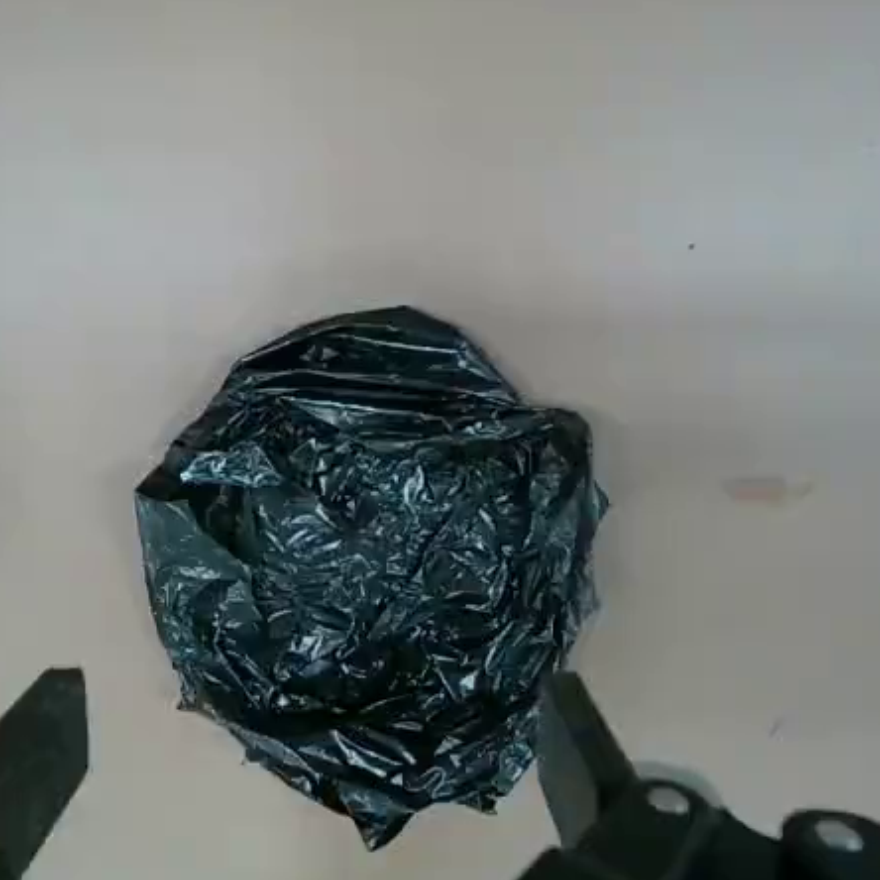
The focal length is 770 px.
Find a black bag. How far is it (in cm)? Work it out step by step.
Position in the image: (365, 528)
Edges: (244, 746), (510, 388)
Apparent size = sqrt((510 - 244)**2 + (746 - 388)**2) = 446 px
Physical size ~ 32.9 cm
Distance from the camera = focal length * physical size / apparent size = 770 * 32.9 / 446 = 56.8 cm
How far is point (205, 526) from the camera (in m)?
0.547
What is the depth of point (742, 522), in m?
0.593
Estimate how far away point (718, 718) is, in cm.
62.7
